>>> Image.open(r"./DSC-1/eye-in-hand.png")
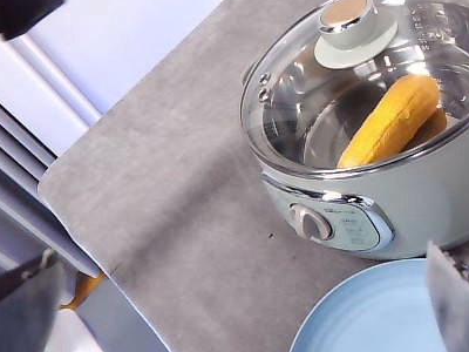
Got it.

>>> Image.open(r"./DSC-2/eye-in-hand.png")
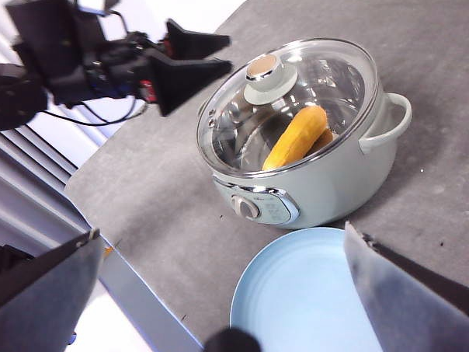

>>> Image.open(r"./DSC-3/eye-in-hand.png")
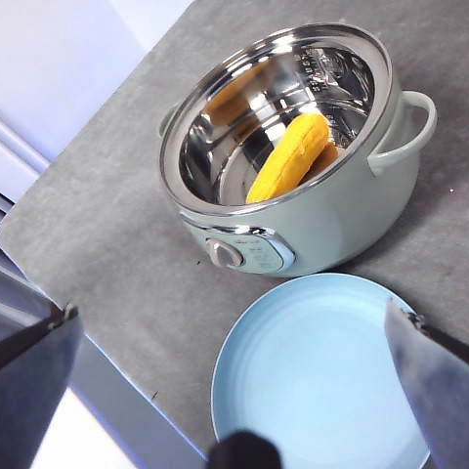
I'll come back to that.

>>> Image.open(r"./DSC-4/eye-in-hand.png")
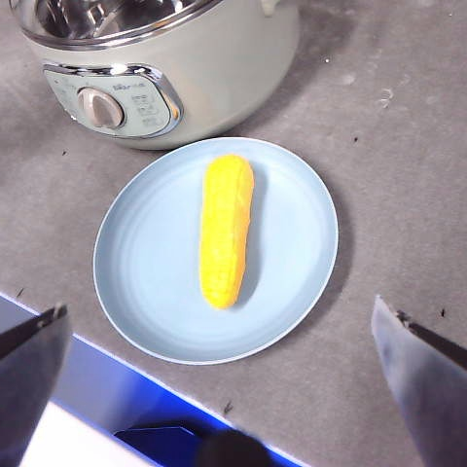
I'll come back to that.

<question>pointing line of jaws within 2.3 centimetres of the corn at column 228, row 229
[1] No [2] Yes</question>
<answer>1</answer>
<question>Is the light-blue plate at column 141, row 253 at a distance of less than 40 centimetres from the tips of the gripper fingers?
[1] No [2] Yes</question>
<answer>2</answer>
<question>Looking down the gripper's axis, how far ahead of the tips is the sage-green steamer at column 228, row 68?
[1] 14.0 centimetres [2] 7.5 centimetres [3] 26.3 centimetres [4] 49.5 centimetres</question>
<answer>3</answer>
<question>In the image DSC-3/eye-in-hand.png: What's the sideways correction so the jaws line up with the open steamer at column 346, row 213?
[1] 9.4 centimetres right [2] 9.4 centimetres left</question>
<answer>1</answer>
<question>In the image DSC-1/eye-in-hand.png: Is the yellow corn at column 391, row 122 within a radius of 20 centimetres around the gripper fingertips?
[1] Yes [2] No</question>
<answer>2</answer>
